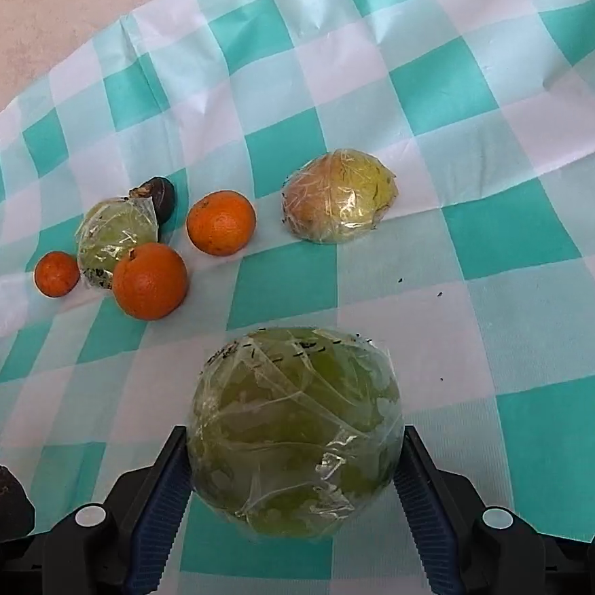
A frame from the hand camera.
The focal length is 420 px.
If the green fruit at pixel (296, 432) and the big orange at pixel (149, 278) swapped places, on which side of the big orange at pixel (149, 278) would the green fruit at pixel (296, 432) then be in the image, right or left? left
Turn the picture a quarter turn counterclockwise: would the green fruit at pixel (296, 432) be above or below the big orange at pixel (149, 278)? above
Pulling a blind down over this picture from the top, which disappears first: the green fruit at pixel (296, 432) or the big orange at pixel (149, 278)? the big orange
